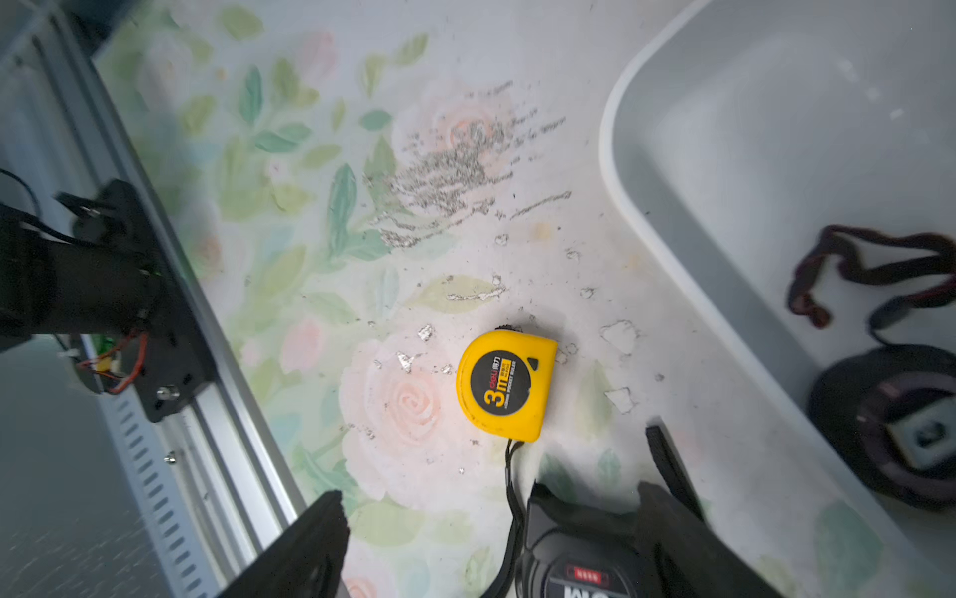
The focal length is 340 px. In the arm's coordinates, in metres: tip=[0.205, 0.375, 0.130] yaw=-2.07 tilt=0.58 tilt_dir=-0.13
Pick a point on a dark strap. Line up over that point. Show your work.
Dark strap: pixel (870, 269)
Going straight down, the gripper lands at: (524, 421)
Offset right in the image ~ 0.178 m
Offset up in the image ~ 0.080 m
Image right, in the arm's axes = (cos(yaw), sin(yaw)) = (cos(-2.07), sin(-2.07)) = (-0.479, -0.878)
Image up, in the arm's axes = (-sin(yaw), cos(yaw)) = (0.878, -0.479)
Move = offset right * image right + offset up * image up = 0.178 * (-0.479, -0.878) + 0.080 * (0.878, -0.479) = (-0.015, -0.195) m
Goal = tip + move = (0.205, 0.375) + (-0.015, -0.195) = (0.190, 0.180) m
Length of the move = sqrt((-0.015)**2 + (-0.195)**2) = 0.196 m
Lined up to begin with (within 0.02 m)? 0.196 >= 0.02, so no
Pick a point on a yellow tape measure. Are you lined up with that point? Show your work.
Yellow tape measure: pixel (505, 385)
Going straight down, the gripper lands at: (524, 421)
Offset right in the image ~ -0.011 m
Offset up in the image ~ 0.018 m
Image right, in the arm's axes = (cos(yaw), sin(yaw)) = (cos(-2.07), sin(-2.07)) = (-0.479, -0.878)
Image up, in the arm's axes = (-sin(yaw), cos(yaw)) = (0.878, -0.479)
Move = offset right * image right + offset up * image up = -0.011 * (-0.479, -0.878) + 0.018 * (0.878, -0.479) = (0.021, 0.001) m
Goal = tip + move = (0.205, 0.375) + (0.021, 0.001) = (0.226, 0.376) m
Length of the move = sqrt(0.021**2 + 0.001**2) = 0.021 m
Lined up (within 0.02 m)? 0.021 >= 0.02, so no
